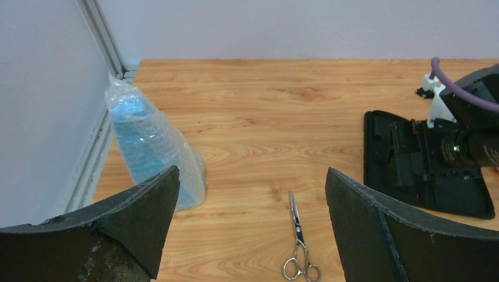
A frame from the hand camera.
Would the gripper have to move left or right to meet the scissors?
right

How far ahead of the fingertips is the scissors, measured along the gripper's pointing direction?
0.062 m

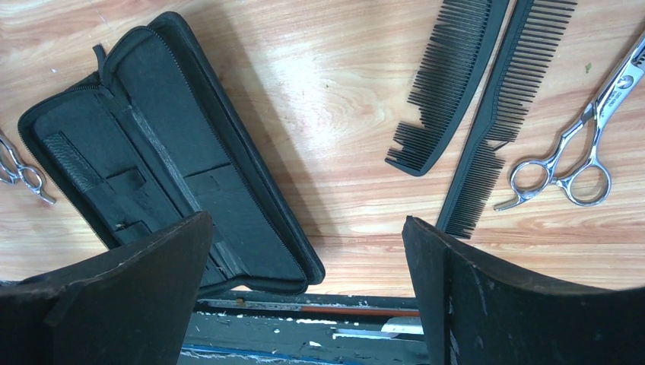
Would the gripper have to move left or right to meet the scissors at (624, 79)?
right

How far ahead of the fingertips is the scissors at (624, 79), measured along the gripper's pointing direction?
0.072 m

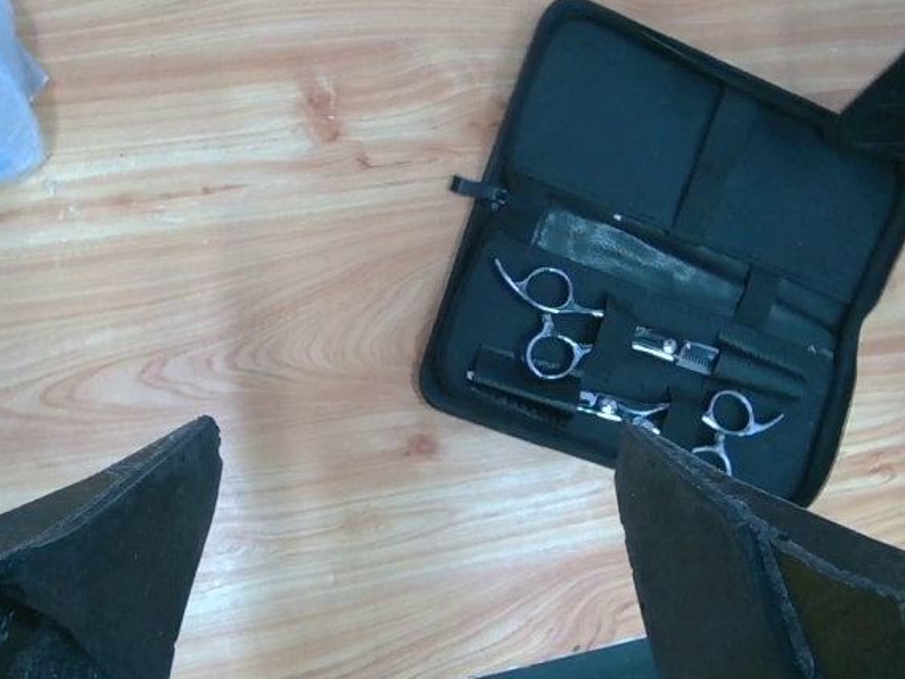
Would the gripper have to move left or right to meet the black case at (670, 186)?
right

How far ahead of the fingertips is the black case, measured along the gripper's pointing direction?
0.212 m

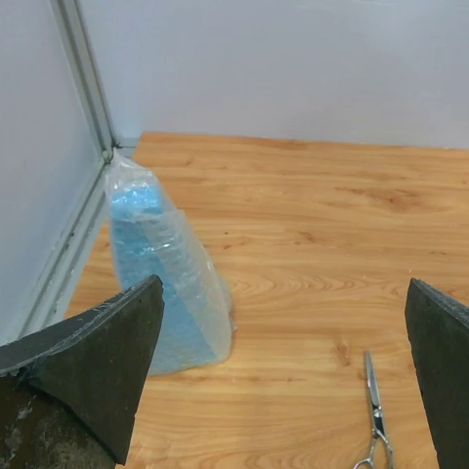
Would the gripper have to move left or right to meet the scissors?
right

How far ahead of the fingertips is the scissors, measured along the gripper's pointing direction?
0.030 m

